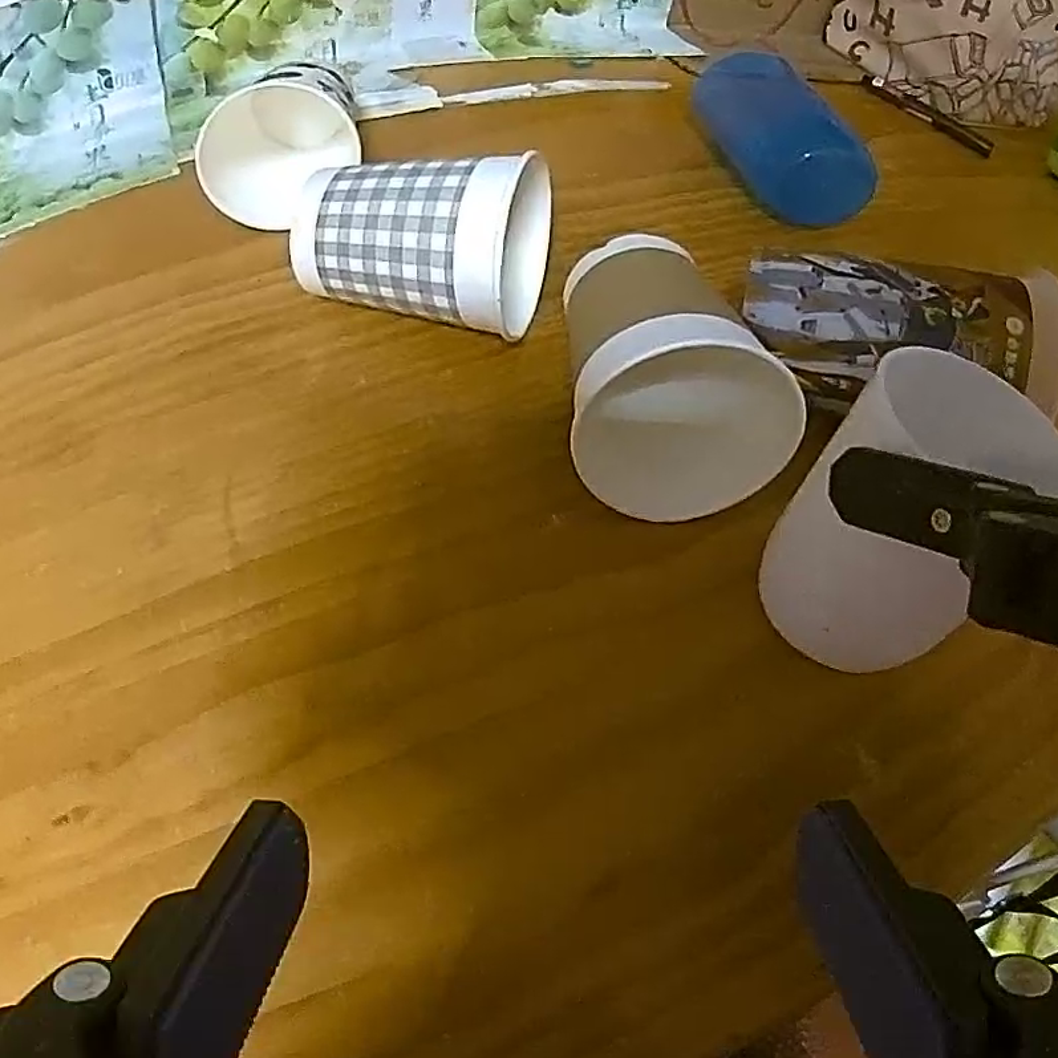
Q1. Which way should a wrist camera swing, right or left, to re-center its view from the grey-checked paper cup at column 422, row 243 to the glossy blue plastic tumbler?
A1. right

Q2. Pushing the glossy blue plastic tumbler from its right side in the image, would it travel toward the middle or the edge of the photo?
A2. the middle

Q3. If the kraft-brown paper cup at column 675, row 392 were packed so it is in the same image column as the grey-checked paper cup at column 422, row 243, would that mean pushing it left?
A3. yes

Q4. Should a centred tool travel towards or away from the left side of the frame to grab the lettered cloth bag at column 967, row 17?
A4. away from

